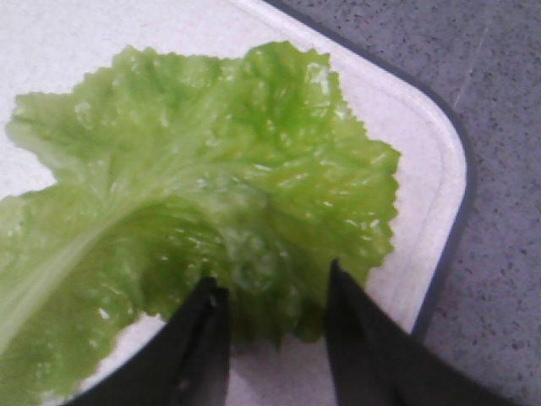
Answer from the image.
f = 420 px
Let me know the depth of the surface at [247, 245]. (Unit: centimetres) Roughly 11.5 cm.
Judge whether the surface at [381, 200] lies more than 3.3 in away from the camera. Yes.
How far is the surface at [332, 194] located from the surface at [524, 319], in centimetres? Roughly 9.8 cm.
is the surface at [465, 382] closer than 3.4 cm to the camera No.
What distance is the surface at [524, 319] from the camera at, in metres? Roughly 0.162 m.
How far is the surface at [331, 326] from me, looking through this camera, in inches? Roughly 4.2 in.
